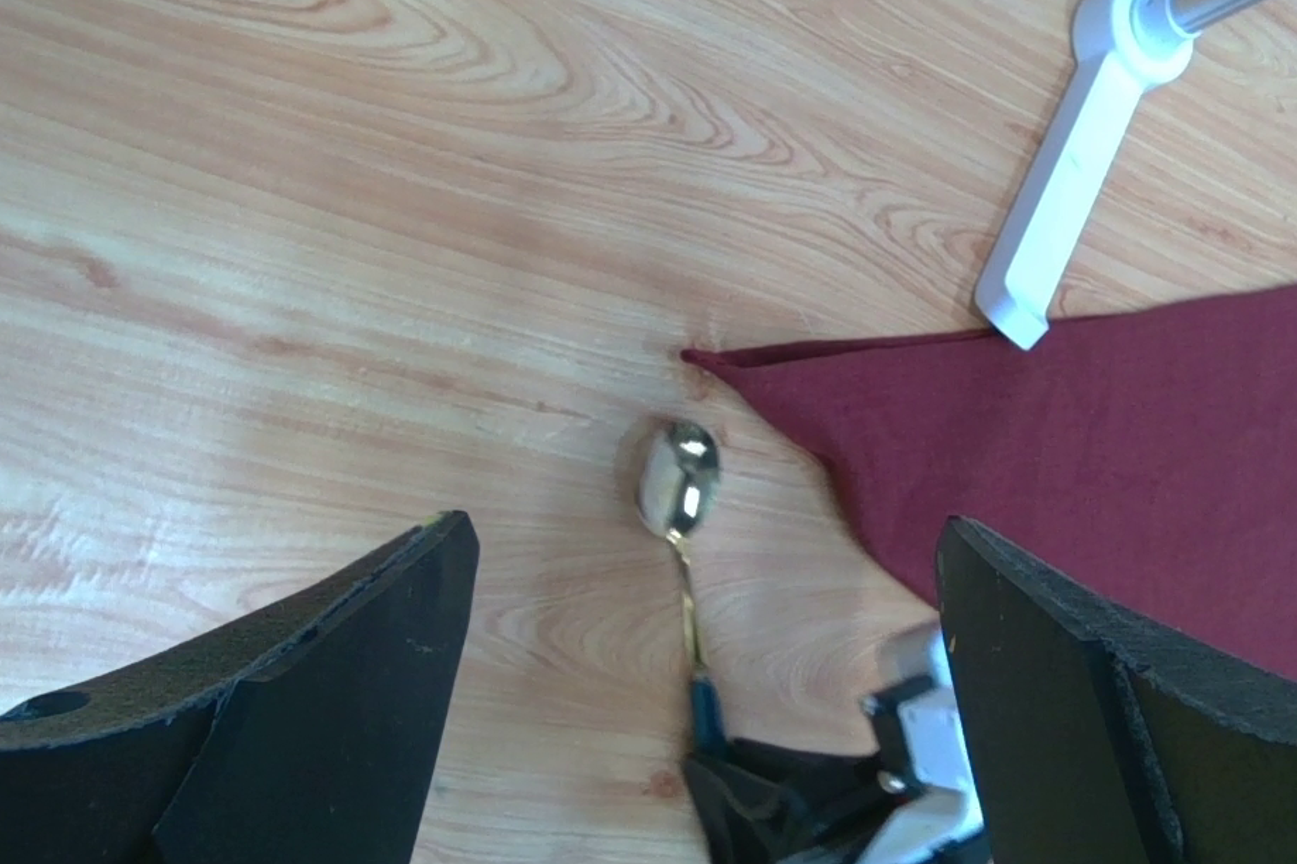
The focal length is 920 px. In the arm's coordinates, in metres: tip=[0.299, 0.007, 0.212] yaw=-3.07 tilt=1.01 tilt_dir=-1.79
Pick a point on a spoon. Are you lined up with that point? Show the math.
Spoon: at (679, 479)
Where the gripper would land if lowered vertically: (472, 508)
Gap right in the image ≈ 0.080 m
Gap up in the image ≈ 0.011 m
Image right, in the arm's axes = (cos(yaw), sin(yaw)) = (cos(-3.07), sin(-3.07)) = (-0.997, -0.072)
Image up, in the arm's axes = (-sin(yaw), cos(yaw)) = (0.072, -0.997)
Move = gap right · image right + gap up · image up = 0.080 · (-0.997, -0.072) + 0.011 · (0.072, -0.997) = (-0.079, -0.017) m
New position = tip + move = (0.299, 0.007) + (-0.079, -0.017) = (0.220, -0.010) m
Distance to move = √((-0.079)² + (-0.017)²) = 0.081 m
Lined up (within 0.02 m)? 0.081 ≥ 0.02, so no
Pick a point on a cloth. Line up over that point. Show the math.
Cloth: at (1163, 446)
Where the gripper would land if lowered vertically: (472, 508)
Gap right in the image ≈ 0.363 m
Gap up in the image ≈ 0.033 m
Image right, in the arm's axes = (cos(yaw), sin(yaw)) = (cos(-3.07), sin(-3.07)) = (-0.997, -0.072)
Image up, in the arm's axes = (-sin(yaw), cos(yaw)) = (0.072, -0.997)
Move = gap right · image right + gap up · image up = 0.363 · (-0.997, -0.072) + 0.033 · (0.072, -0.997) = (-0.360, -0.059) m
New position = tip + move = (0.299, 0.007) + (-0.360, -0.059) = (-0.061, -0.052) m
Distance to move = √((-0.360)² + (-0.059)²) = 0.365 m
Already lined up (within 0.02 m)? 0.365 ≥ 0.02, so no
